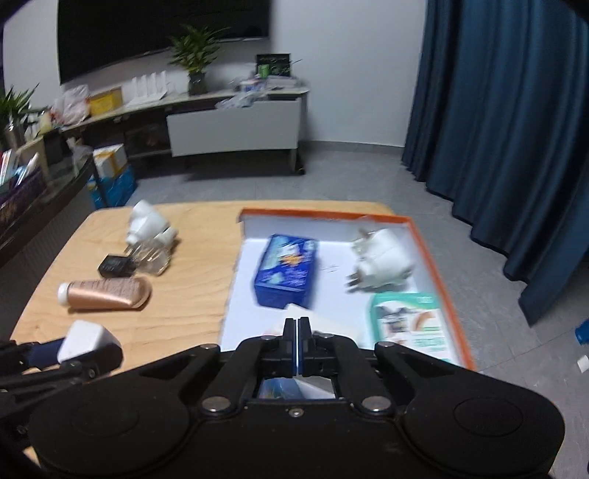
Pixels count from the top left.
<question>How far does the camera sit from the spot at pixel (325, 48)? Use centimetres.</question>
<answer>123.3 centimeters.</answer>
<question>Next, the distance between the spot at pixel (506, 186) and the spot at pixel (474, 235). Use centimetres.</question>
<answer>28.6 centimeters.</answer>
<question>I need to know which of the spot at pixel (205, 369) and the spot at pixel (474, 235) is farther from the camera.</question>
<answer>The spot at pixel (474, 235).</answer>
